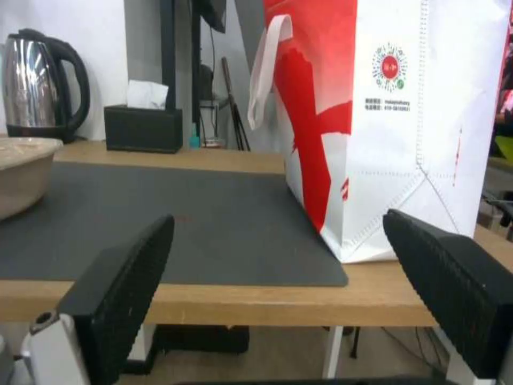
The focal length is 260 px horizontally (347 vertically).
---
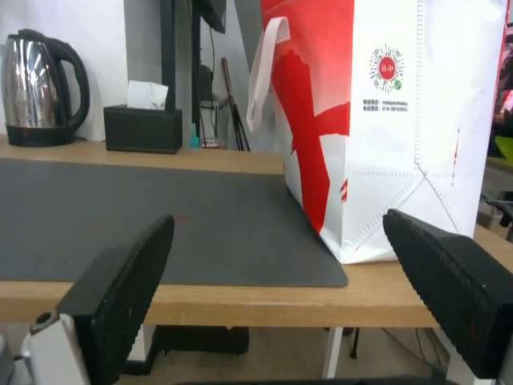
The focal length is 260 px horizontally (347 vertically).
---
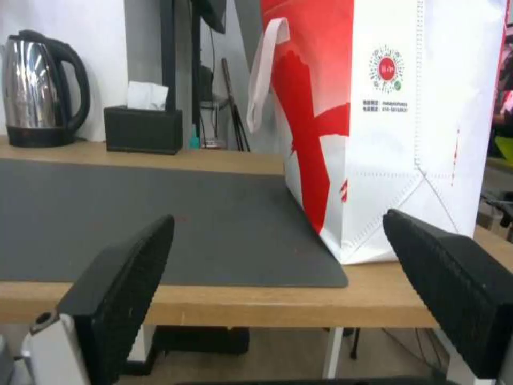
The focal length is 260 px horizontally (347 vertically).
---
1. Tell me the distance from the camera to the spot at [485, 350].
7.1 cm
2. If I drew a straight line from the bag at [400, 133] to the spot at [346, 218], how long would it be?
10.2 cm
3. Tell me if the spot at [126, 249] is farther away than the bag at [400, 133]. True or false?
false
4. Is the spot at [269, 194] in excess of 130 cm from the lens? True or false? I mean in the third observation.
false
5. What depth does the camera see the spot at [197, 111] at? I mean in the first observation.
120.3 cm
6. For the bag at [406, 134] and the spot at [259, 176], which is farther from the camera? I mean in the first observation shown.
the spot at [259, 176]
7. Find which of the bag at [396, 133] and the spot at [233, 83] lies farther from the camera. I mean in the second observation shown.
the spot at [233, 83]
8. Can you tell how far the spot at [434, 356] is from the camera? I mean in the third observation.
134.4 cm
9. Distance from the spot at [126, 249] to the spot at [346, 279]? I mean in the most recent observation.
27.9 cm
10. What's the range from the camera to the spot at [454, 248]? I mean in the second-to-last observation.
8.4 cm
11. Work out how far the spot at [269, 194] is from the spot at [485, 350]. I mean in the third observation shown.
48.2 cm
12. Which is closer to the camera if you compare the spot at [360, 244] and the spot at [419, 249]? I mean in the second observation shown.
the spot at [419, 249]
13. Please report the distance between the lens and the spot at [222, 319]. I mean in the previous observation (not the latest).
26.8 cm
